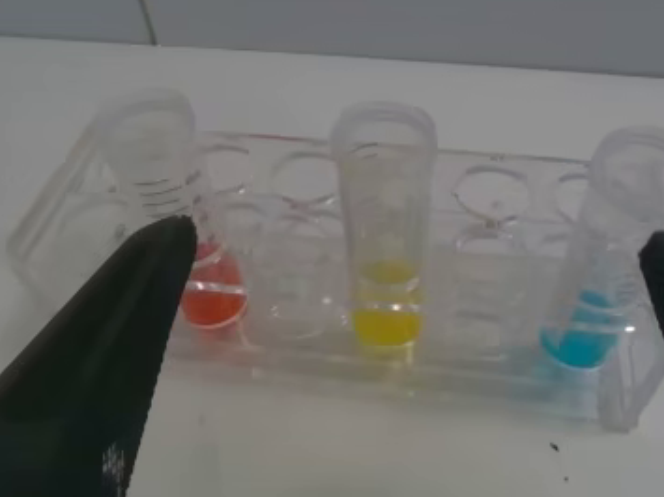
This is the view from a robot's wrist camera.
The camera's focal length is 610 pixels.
From the camera's viewpoint, the farther of the blue test tube at (606, 262) and the yellow test tube at (384, 234) is the yellow test tube.
From the camera's viewpoint, the closer of the point at (202, 385) and the point at (537, 484) is the point at (537, 484).
With the red-orange tube at (216, 301) set to zero depth, the point at (232, 2) sits at seven inches.
The estimated depth of the point at (403, 260) from the camera is nine inches.
As the crow flies, the blue test tube at (606, 262) to the yellow test tube at (384, 234) is three inches.
In this image, the depth of the point at (184, 458) is roughly ten inches.
The distance of the red-orange tube at (216, 301) from the point at (490, 425) is about five inches.
